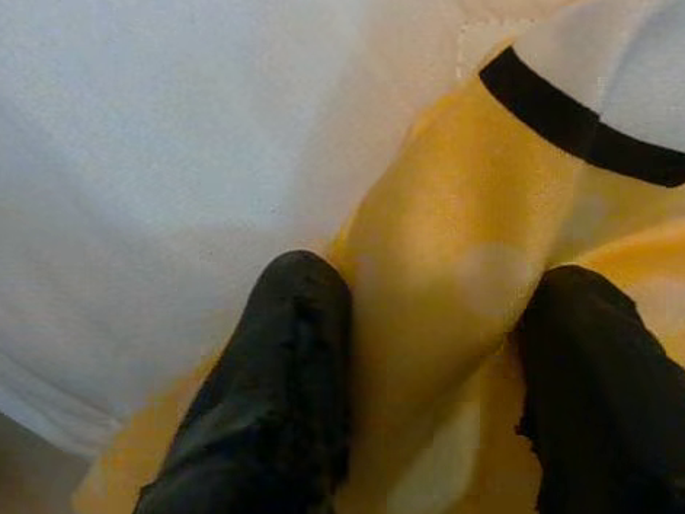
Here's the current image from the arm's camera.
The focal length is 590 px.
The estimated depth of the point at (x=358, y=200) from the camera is 10.3 cm.
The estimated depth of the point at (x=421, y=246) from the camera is 8.8 cm.
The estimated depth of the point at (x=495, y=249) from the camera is 8.2 cm.
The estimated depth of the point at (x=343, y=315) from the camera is 9.0 cm.
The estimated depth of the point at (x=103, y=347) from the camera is 11.8 cm.
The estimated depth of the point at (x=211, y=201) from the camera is 10.9 cm.
